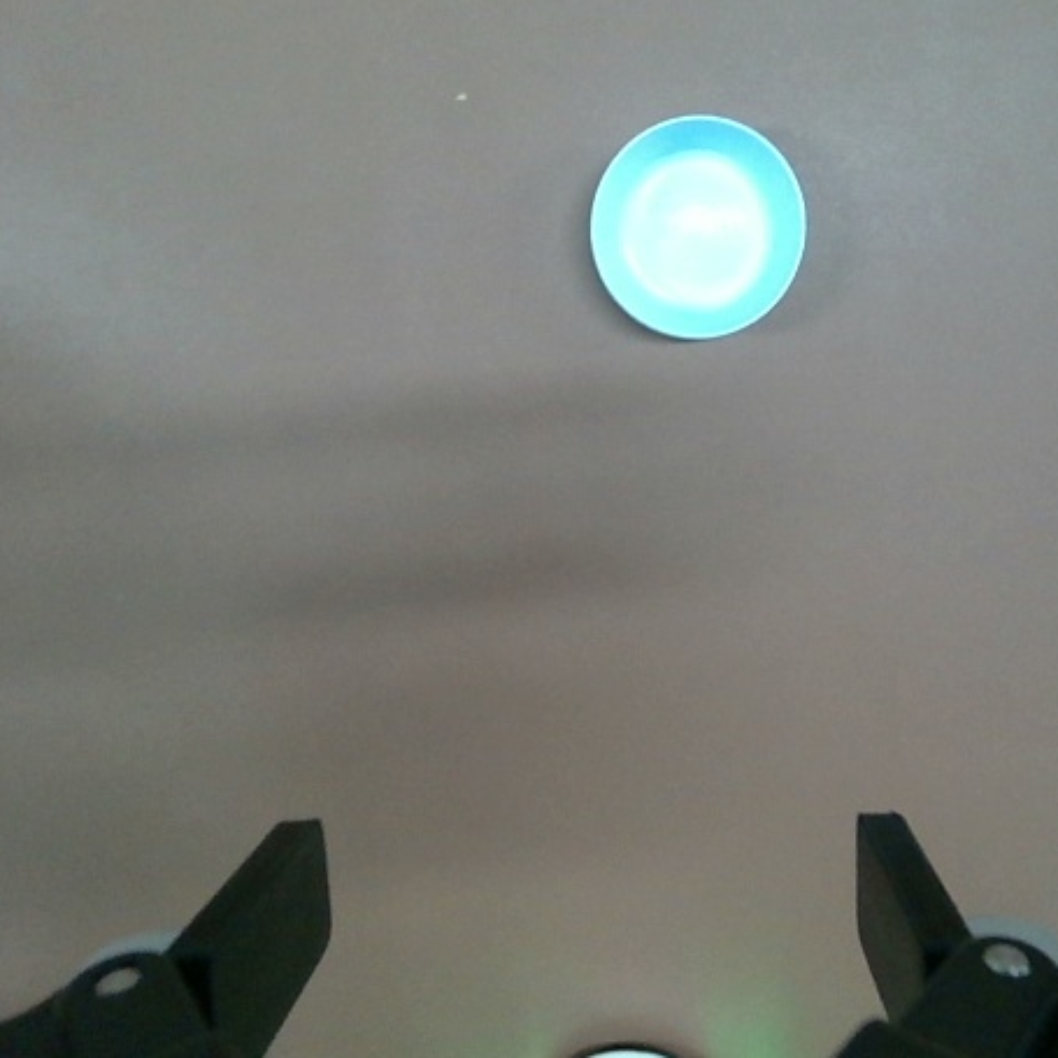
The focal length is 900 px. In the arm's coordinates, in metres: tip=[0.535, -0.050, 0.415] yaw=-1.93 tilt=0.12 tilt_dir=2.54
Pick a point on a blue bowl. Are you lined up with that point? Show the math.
Blue bowl: at (701, 210)
Spot straight below the gripper: (647, 442)
Offset right in the picture ≈ 0.034 m
Offset up in the picture ≈ 0.140 m
Picture right, in the arm's axes = (cos(yaw), sin(yaw)) = (cos(-1.93), sin(-1.93)) = (-0.352, -0.936)
Picture up, in the arm's axes = (-sin(yaw), cos(yaw)) = (0.936, -0.352)
Move = offset right · picture right + offset up · picture up = 0.034 · (-0.352, -0.936) + 0.140 · (0.936, -0.352) = (0.119, -0.081) m
Goal = tip + move = (0.535, -0.050) + (0.119, -0.081) = (0.654, -0.131) m
Distance to move = √(0.119² + (-0.081)²) = 0.144 m
Lined up (within 0.02 m)? 0.144 ≥ 0.02, so no
